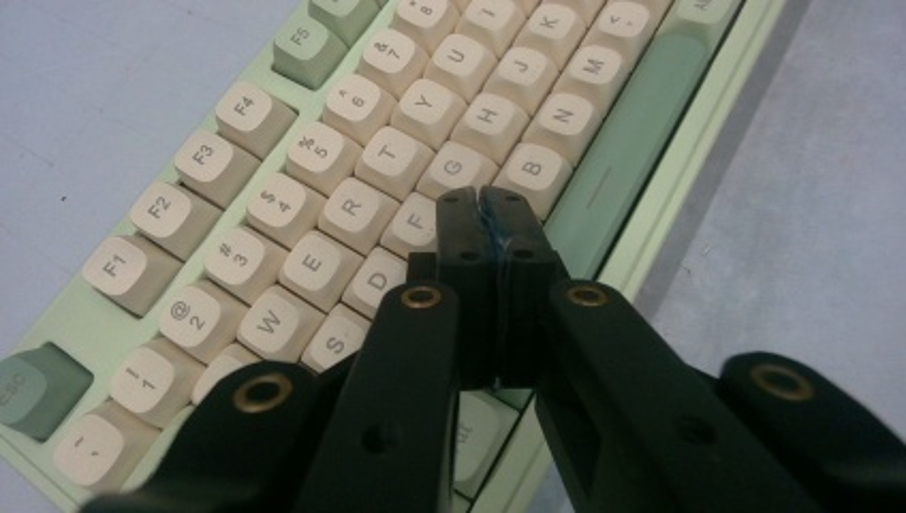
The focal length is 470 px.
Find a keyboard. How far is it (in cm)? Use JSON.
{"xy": [323, 161], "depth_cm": 13.1}
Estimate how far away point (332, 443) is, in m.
0.05
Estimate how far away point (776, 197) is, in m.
0.14
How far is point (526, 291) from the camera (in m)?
0.08
